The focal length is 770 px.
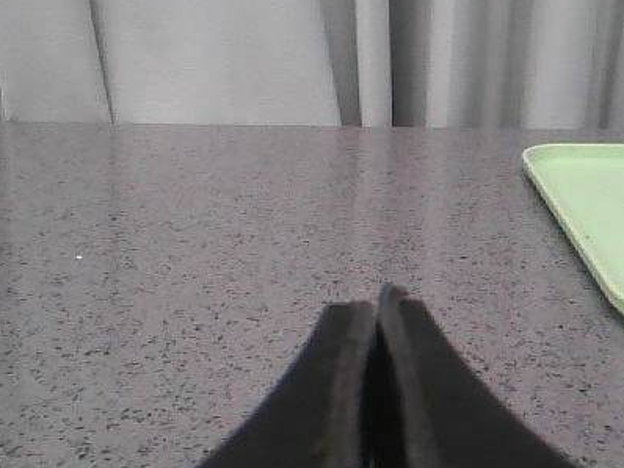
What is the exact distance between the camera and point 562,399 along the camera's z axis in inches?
11.20

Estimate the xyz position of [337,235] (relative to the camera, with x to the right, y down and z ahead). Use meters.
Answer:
(0.015, 0.001, 0.433)

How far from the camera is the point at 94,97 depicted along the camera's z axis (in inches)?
26.08

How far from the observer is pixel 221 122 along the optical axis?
66.8cm

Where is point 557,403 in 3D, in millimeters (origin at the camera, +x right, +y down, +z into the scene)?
(90, 62, 283)

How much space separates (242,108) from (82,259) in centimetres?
28.1

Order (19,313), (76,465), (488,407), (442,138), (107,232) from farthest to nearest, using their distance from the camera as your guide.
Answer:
1. (442,138)
2. (107,232)
3. (19,313)
4. (76,465)
5. (488,407)

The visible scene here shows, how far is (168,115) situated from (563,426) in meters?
0.482

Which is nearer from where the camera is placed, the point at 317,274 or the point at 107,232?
the point at 317,274

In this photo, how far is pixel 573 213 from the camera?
454 mm

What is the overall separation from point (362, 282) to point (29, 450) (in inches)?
6.55

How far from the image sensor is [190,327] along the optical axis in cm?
34.2

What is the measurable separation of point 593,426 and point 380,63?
0.426m

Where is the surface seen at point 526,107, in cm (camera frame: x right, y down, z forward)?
(18.9, -11.2, 66.3)

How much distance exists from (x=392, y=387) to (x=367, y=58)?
56.6 cm

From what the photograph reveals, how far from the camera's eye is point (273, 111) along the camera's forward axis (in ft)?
2.167

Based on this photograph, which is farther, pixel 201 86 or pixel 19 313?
pixel 201 86

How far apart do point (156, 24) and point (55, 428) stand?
0.432 m

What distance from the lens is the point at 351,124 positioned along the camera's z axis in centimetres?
67.4

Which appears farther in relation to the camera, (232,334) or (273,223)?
(273,223)

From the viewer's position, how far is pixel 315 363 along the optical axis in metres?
0.098

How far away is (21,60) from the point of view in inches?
25.58

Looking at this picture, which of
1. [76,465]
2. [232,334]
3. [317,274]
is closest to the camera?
[76,465]
